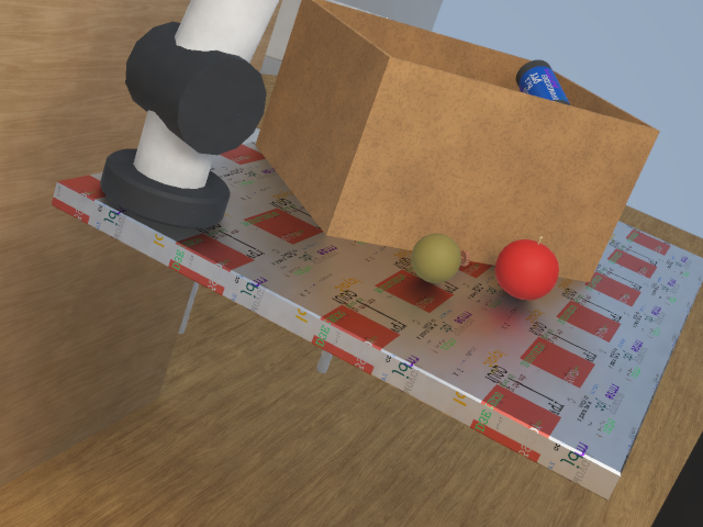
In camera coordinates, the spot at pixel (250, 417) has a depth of 233 cm.
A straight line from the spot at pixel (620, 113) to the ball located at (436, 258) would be 40 cm long.
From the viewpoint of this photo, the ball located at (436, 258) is 115 cm away.
